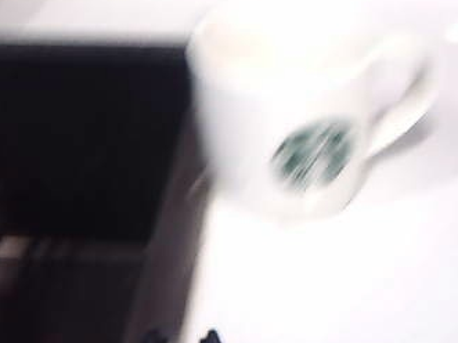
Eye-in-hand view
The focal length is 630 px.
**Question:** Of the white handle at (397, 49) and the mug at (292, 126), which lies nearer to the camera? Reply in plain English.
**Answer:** The closer one is the mug.

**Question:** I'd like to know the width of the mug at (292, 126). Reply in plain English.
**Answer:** Roughly 12.4 cm.

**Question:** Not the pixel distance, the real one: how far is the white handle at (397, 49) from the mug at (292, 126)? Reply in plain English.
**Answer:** About 7.9 cm, straight-line.

